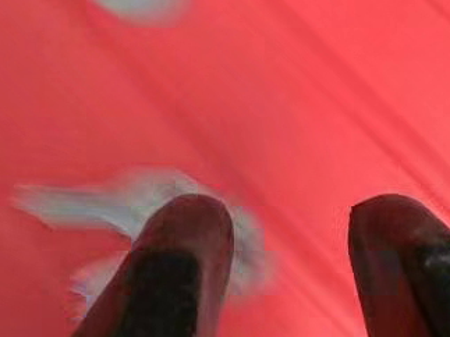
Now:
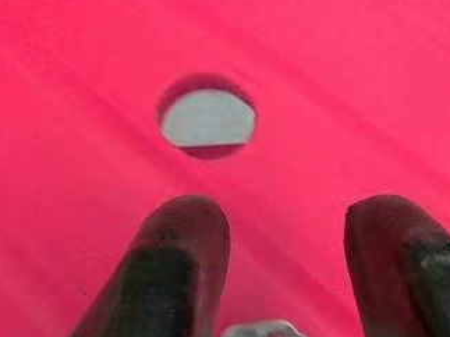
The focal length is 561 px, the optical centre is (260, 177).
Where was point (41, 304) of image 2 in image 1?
out of view
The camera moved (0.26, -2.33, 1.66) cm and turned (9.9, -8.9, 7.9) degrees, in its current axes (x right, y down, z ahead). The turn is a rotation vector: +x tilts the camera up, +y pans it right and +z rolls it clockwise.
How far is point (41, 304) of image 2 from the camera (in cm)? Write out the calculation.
Match in image 1: out of view, so can't triangulate
Estimated depth: about 15.2 cm
